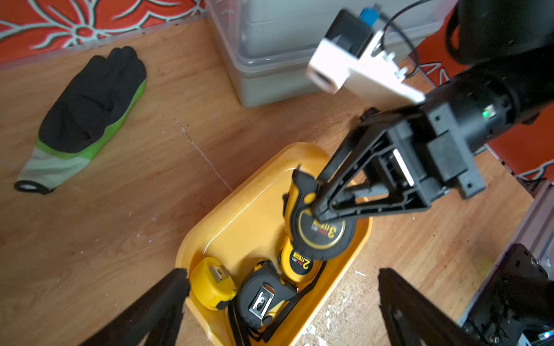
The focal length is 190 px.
Q1. Along the viewing direction, how far away is the point at [411, 268]? Roughly is fine.
A1. 330 mm

Q2. Is the distance from the camera to the small yellow tape measure at [209, 283] greater than the distance to the wooden table at [134, 209]?
A2. no

Q3. Quick one: the yellow box at [248, 215] nearer the lens than the black tape measure at [263, 294]?
A3. no

Q4. What's the z-distance of the point at [85, 155] from the camera? Roughly is fine.
A4. 277 mm

Q5. how far between the wooden table at [134, 209] and the yellow box at [248, 215]
Roughly is fine.
A5. 163 mm

Q6. More than 84 mm between the camera and the point at [398, 139]?
A6. yes

Q7. Does the point at [374, 202] or the point at [153, 121] sit farther from the camera?
A7. the point at [153, 121]

